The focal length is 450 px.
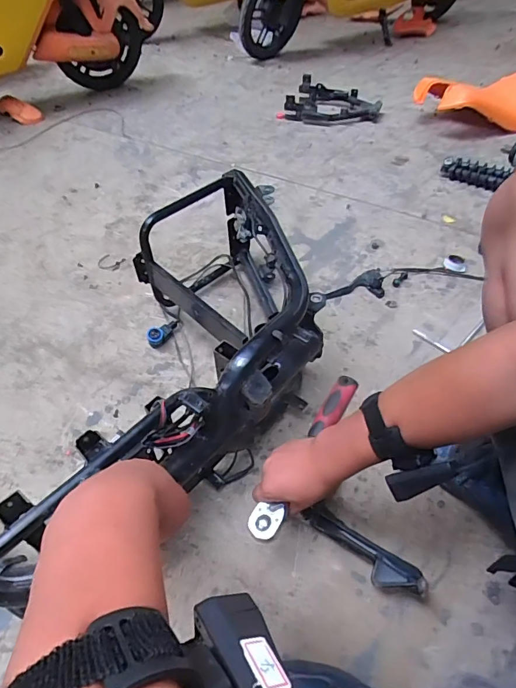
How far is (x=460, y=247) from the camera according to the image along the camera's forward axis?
1108 mm

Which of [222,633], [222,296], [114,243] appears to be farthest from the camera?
[114,243]

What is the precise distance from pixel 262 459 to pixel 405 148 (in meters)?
1.256

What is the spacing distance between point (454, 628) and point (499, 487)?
0.601ft

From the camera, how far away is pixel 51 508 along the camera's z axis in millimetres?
447

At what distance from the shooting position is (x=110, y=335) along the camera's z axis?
92.7 cm

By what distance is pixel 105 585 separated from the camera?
182 millimetres

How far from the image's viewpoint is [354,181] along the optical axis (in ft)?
4.434

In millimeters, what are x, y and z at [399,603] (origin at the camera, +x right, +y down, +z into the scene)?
(184, 336, 579)

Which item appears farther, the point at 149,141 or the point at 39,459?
the point at 149,141

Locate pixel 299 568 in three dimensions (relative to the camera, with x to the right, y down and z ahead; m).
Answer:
(0.057, 0.309, 0.614)

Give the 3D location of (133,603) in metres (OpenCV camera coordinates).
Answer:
(-0.050, 0.105, 0.180)

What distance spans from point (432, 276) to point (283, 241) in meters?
0.471

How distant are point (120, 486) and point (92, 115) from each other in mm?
1818

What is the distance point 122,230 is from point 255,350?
76.7 centimetres

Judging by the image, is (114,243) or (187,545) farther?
(114,243)

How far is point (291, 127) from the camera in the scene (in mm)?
1606

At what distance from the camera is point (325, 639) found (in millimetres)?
555

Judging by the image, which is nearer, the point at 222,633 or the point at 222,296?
the point at 222,633

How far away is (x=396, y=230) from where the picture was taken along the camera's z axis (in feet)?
3.816

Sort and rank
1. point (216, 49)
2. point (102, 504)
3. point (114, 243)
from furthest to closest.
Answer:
1. point (216, 49)
2. point (114, 243)
3. point (102, 504)

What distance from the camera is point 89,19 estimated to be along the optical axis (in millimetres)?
1582

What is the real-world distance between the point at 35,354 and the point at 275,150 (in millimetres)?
1025
